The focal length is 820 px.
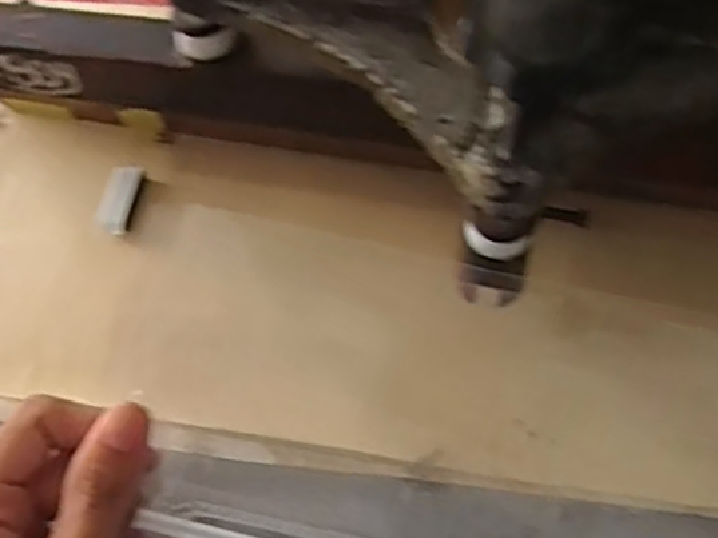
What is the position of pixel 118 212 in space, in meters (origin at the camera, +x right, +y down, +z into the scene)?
(-0.104, -0.024, 0.355)

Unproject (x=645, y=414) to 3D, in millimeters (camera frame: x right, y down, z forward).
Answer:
(108, 55, 306)

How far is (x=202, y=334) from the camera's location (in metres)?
0.34

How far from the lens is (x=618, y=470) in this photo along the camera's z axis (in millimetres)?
297

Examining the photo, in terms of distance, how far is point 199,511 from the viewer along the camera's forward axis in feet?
0.84

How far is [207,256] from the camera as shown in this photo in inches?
13.84

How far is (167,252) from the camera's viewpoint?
35.2 cm

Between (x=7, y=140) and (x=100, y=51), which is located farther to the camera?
(x=7, y=140)

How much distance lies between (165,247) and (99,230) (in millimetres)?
29

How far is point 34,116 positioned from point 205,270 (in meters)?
0.12

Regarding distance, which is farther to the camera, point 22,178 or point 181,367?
point 22,178

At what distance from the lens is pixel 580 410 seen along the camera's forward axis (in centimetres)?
30.8

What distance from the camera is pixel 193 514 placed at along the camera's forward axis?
0.26 metres

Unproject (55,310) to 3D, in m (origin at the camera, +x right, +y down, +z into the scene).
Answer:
(-0.126, 0.017, 0.343)

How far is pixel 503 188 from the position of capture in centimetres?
23.3

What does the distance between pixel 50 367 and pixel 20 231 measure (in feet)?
0.22

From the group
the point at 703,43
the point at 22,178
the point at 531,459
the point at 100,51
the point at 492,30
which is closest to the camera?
the point at 492,30

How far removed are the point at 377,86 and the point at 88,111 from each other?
0.588 ft

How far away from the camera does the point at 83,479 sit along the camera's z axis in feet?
0.82

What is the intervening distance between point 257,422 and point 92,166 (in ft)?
0.47

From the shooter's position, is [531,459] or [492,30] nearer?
[492,30]

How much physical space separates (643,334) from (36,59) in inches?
10.61

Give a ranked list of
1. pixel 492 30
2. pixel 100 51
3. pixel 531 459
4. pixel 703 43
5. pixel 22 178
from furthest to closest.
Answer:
pixel 22 178 > pixel 100 51 > pixel 531 459 > pixel 703 43 > pixel 492 30
